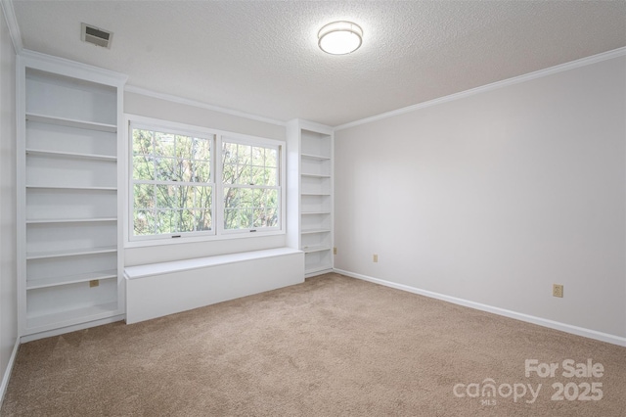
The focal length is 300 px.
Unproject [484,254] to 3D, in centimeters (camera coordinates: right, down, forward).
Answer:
(191, 51, 336)

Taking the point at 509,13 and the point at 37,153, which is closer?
the point at 509,13

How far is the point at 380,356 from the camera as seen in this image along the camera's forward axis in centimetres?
236

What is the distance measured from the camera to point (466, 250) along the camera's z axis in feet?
11.5

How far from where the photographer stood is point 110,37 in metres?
2.33

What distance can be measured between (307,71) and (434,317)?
9.20 feet

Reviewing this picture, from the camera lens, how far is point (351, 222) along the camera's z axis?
4863mm

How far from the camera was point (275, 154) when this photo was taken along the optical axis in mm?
4805

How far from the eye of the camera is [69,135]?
9.77 ft

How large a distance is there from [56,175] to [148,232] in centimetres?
103

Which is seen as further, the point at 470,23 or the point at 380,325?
the point at 380,325

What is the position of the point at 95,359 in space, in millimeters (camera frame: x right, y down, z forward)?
(-1668, 1159, 2318)

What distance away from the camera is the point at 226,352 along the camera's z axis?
2.43 meters

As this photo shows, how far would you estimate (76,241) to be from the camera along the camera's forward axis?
3023 millimetres

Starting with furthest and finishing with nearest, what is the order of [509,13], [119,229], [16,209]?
[119,229]
[16,209]
[509,13]

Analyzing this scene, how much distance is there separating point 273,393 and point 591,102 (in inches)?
138

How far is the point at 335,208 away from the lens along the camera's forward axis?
5133 millimetres

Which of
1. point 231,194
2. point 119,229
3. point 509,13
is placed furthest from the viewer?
point 231,194

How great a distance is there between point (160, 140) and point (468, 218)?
3751 mm

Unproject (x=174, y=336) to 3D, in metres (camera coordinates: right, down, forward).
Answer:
(-1.24, 1.15, 2.71)

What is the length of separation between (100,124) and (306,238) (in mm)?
3242

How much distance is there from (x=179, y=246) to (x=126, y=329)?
1.13 meters

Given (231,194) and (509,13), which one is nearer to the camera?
(509,13)
